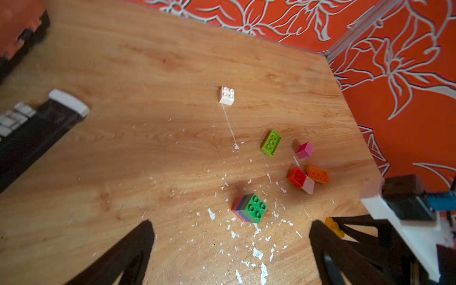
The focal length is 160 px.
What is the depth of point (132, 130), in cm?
28.6
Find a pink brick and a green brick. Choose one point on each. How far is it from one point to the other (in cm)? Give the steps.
Pink brick: at (306, 149), depth ~ 40.4 cm
Green brick: at (269, 146), depth ~ 38.7 cm
Difference across the image ~ 9.7 cm
Depth difference = 40.4 - 38.7 = 1.7 cm
Straight-line distance = sqrt(difference across the image**2 + depth difference**2) = sqrt(9.7**2 + 1.7**2) = 9.8 cm
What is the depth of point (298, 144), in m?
0.443
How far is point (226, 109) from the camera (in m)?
0.389
